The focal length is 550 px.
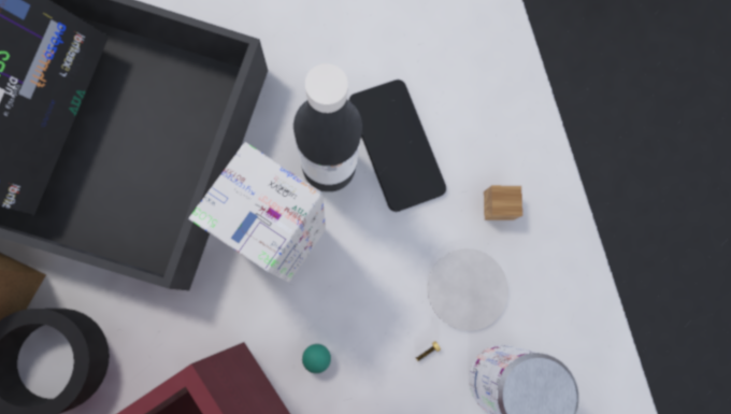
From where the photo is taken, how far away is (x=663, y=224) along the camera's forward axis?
152.7 centimetres

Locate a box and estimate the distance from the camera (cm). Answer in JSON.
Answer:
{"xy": [263, 213], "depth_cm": 40.3}

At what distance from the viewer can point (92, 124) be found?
0.605 m

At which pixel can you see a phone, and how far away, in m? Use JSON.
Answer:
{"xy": [398, 145], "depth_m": 0.615}

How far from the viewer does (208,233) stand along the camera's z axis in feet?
1.924

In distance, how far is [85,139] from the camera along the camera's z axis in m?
0.602

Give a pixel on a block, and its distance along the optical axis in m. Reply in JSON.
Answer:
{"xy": [502, 202], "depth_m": 0.585}

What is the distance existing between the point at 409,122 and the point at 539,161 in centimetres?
15.7

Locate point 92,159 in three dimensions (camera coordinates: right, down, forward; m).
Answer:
(-0.293, -0.051, 0.598)

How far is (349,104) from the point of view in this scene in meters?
0.459

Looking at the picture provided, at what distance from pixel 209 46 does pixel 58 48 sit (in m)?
0.143

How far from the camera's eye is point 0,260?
53.6cm

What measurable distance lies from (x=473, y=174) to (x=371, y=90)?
15.0 centimetres

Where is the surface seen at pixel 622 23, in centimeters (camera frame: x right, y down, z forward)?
(76.3, -54.4, 162.9)

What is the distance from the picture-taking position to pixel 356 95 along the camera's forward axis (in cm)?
62.3

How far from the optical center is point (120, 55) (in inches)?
24.42
